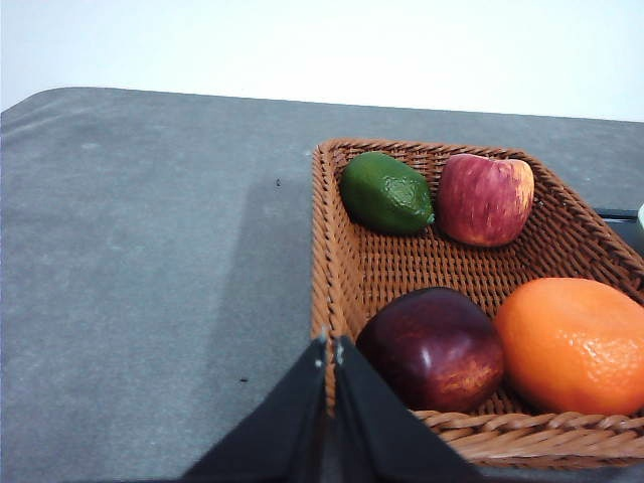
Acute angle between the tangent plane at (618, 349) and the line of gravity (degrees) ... 63 deg
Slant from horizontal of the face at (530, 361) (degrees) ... 70 deg
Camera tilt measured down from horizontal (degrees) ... 33 deg
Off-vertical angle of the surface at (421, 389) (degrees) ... 27 deg
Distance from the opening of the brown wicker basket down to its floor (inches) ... 2.2 inches
